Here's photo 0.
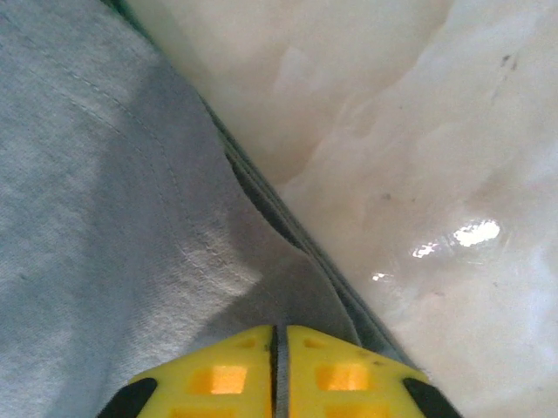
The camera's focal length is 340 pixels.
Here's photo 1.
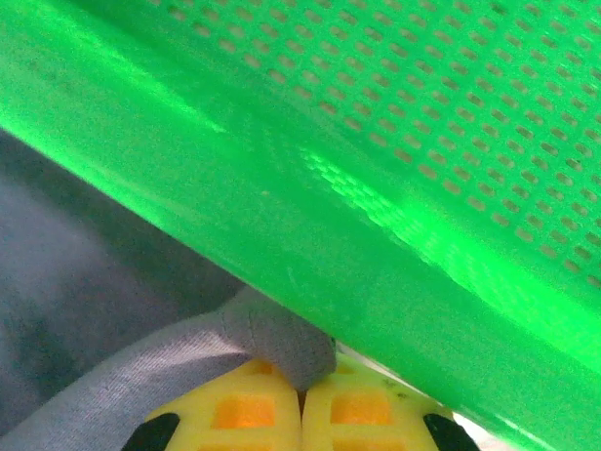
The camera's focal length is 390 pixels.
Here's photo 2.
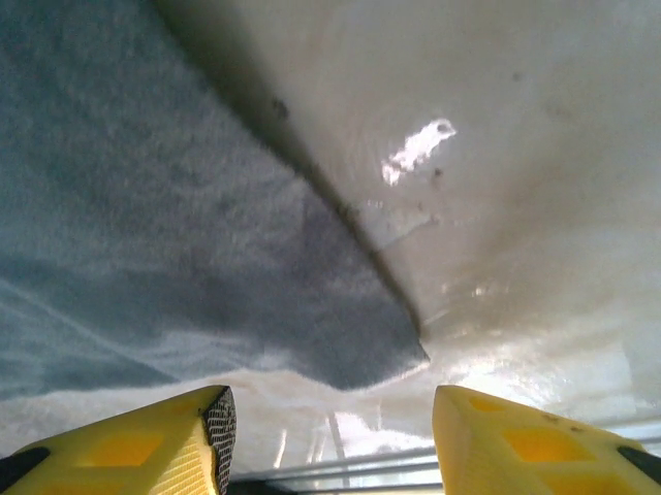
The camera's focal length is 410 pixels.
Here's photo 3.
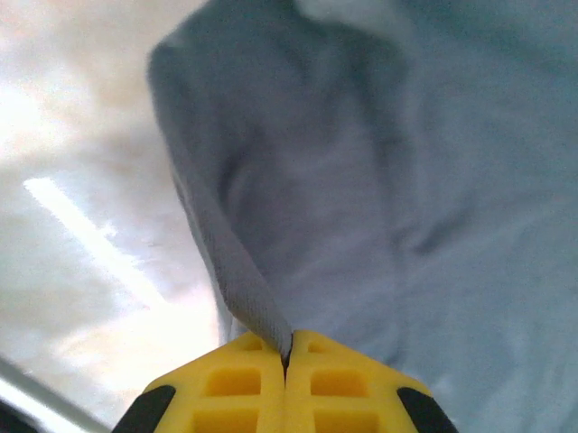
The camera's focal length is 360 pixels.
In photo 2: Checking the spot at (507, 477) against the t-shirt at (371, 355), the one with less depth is the spot at (507, 477).
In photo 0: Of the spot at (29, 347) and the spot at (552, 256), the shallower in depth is the spot at (552, 256).
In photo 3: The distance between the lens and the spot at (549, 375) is 11.5 inches.
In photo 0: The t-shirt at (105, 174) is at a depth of 3.5 inches.
